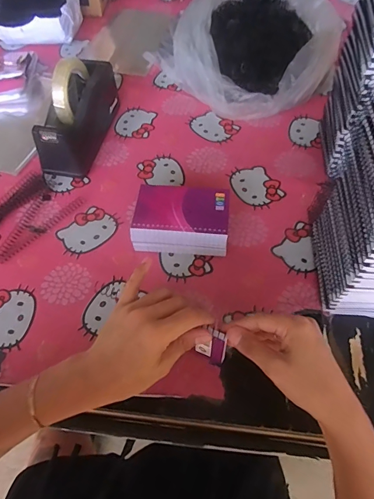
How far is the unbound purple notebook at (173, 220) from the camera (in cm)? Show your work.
Edge pixels: (131, 220), (228, 220)
Physical size: about 13.7 cm
Size in the image = 228 - 131 = 97 px
Focal length: about 370 px
Depth = focal length * physical size / size in the image = 370 * 13.7 / 97 = 52.3 cm
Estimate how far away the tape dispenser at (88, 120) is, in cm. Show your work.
Edge pixels: (102, 61), (50, 174)
Physical size: about 20.5 cm
Size in the image = sqrt((102 - 50)^2 + (174 - 61)^2) = 124 px
Depth = focal length * physical size / size in the image = 370 * 20.5 / 124 = 61.2 cm
